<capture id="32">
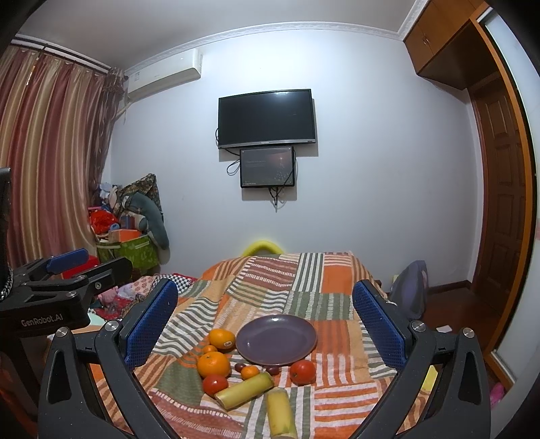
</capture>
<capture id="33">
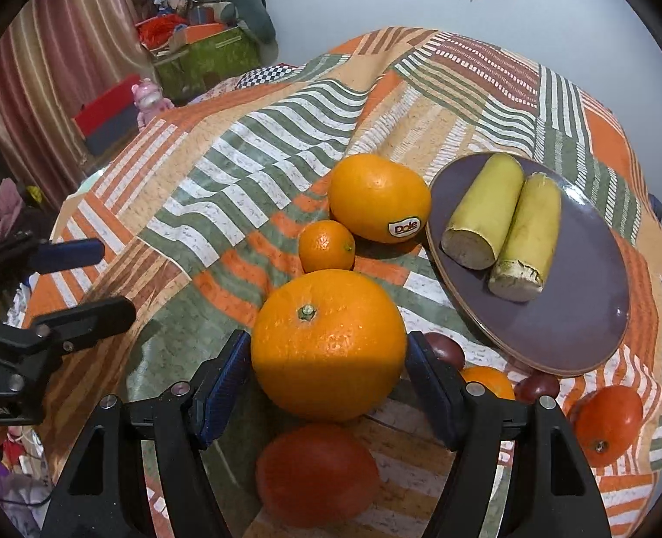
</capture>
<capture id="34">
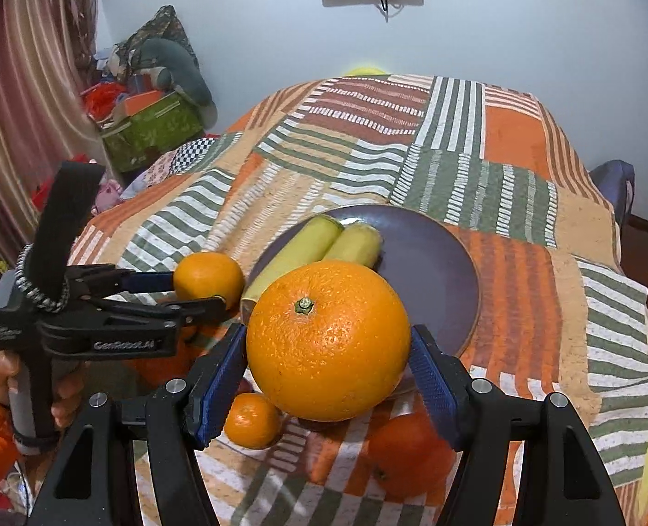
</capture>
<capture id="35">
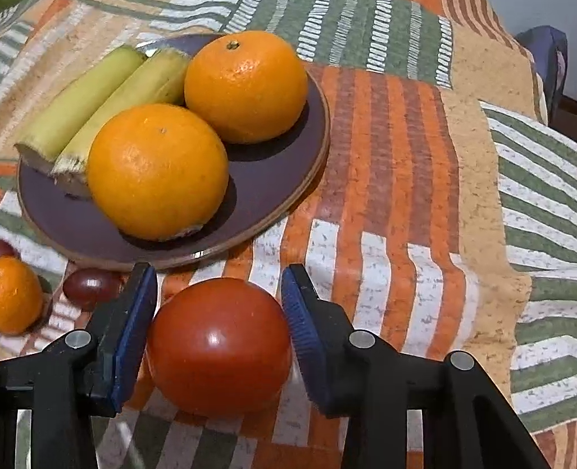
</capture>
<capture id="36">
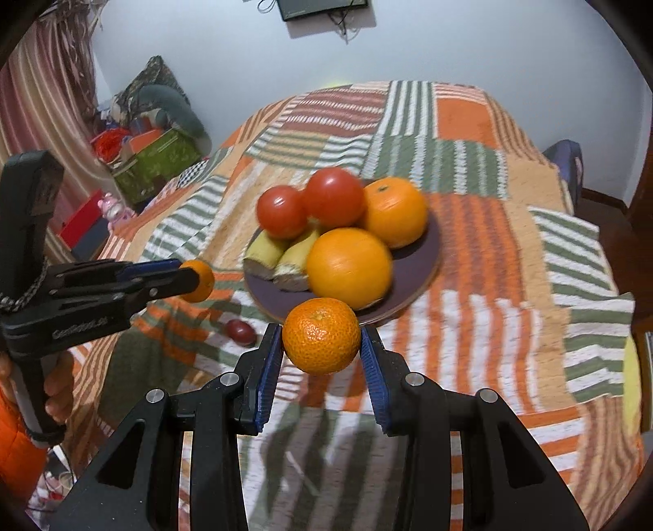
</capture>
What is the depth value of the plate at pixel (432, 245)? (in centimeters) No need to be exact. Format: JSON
{"result_cm": 20}
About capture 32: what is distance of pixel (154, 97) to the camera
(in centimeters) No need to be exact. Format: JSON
{"result_cm": 159}
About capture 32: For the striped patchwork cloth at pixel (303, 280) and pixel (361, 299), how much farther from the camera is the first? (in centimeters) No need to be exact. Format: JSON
{"result_cm": 64}
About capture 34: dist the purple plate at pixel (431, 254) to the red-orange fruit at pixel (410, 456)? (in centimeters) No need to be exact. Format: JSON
{"result_cm": 17}
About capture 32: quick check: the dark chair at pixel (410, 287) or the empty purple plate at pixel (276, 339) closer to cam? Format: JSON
{"result": "empty purple plate"}
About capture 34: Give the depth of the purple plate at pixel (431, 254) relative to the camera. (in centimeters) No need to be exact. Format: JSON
{"result_cm": 23}
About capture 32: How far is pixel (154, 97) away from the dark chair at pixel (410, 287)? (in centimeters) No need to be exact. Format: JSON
{"result_cm": 278}
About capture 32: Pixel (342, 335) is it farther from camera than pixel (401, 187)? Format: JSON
{"result": false}
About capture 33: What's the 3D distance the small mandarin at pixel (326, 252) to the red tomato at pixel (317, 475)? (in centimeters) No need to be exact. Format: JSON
{"result_cm": 10}
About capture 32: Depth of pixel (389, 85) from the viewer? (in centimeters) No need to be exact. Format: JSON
{"result_cm": 122}
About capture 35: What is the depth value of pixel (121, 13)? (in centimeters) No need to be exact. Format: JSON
{"result_cm": 26}
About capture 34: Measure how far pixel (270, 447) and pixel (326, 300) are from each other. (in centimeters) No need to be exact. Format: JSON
{"result_cm": 13}
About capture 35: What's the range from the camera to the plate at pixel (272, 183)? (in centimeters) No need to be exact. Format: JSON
{"result_cm": 17}
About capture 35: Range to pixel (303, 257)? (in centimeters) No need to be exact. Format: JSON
{"result_cm": 15}
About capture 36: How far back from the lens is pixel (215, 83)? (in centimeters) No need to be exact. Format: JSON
{"result_cm": 106}
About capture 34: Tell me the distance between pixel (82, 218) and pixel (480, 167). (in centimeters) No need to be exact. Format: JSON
{"result_cm": 41}
